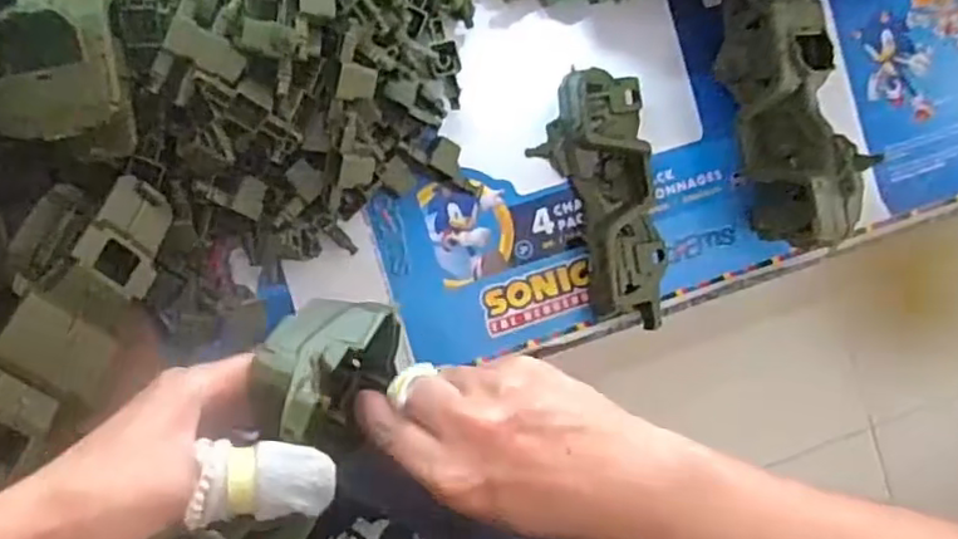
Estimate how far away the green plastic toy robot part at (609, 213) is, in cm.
53.4
